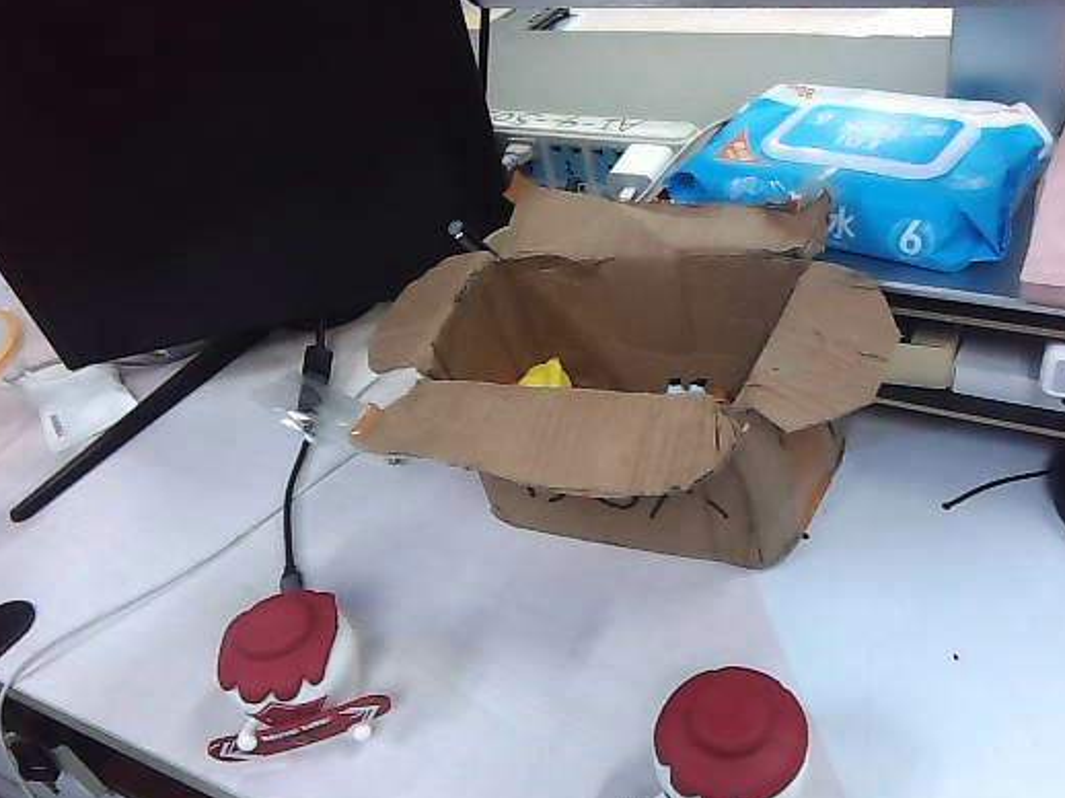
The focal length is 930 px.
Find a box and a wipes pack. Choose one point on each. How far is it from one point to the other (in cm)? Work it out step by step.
Box: pixel (644, 297), depth ≈ 54.7 cm
Wipes pack: pixel (924, 173), depth ≈ 51.2 cm
Gap in the image plane ≈ 16.3 cm
Depth gap = 54.7 - 51.2 = 3.5 cm
Distance = sqrt(gap in the image plane^2 + depth gap^2) = sqrt(16.3^2 + 3.5^2) = 16.7 cm
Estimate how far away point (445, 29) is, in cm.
60.1
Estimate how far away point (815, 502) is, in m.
0.55
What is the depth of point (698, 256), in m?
0.52
